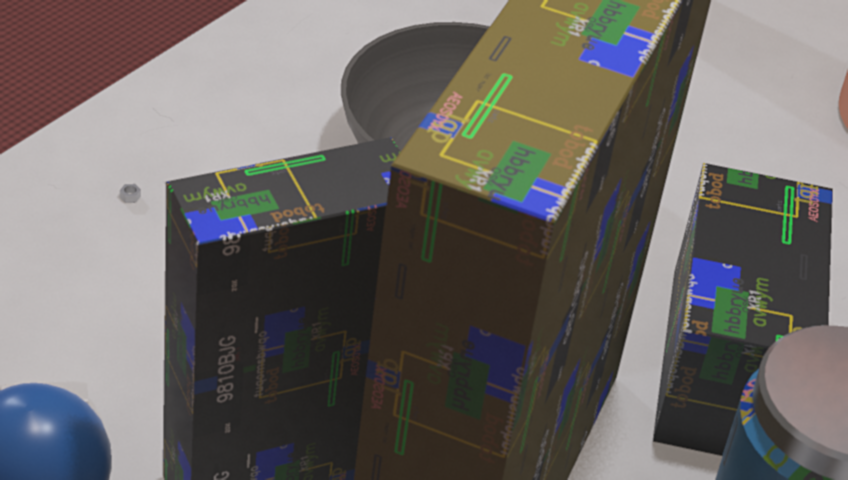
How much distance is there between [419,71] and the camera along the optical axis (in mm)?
1027

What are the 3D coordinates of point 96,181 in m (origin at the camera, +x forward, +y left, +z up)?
(0.967, 0.173, 0.031)

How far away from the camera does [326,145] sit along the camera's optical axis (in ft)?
3.309

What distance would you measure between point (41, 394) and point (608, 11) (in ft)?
0.952

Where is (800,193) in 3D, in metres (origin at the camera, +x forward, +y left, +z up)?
(0.899, -0.185, 0.023)

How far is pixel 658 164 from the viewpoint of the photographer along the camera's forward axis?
0.767m

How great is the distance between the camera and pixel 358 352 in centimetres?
76.1

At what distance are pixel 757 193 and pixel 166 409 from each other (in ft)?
1.014

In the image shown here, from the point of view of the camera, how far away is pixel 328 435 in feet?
2.592

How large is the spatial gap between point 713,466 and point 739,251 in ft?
0.334

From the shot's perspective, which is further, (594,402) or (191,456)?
(594,402)

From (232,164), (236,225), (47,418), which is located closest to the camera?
(236,225)

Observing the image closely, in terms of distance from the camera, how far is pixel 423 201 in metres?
0.585

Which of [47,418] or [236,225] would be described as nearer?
[236,225]

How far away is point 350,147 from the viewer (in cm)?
73.3

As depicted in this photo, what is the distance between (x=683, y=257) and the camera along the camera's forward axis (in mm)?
912

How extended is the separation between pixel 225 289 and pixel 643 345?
0.285m
